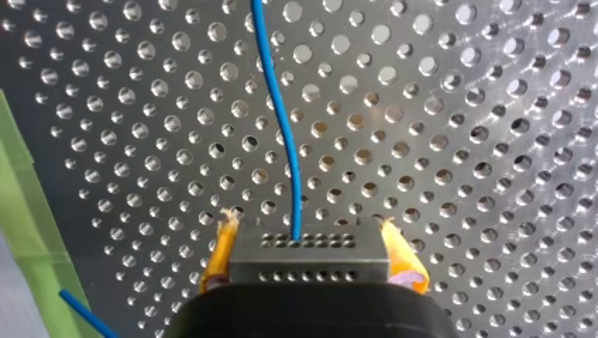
From the perforated metal tabletop @ (x=457, y=141) to the surface at (x=131, y=227) it is 0.20 m.
The range from the camera to the perforated metal tabletop @ (x=457, y=141) is 0.22 m.
In camera coordinates, the surface at (x=131, y=227) has a depth of 0.27 m.
From the surface at (x=186, y=97) to the surface at (x=502, y=131) it is 0.17 m.
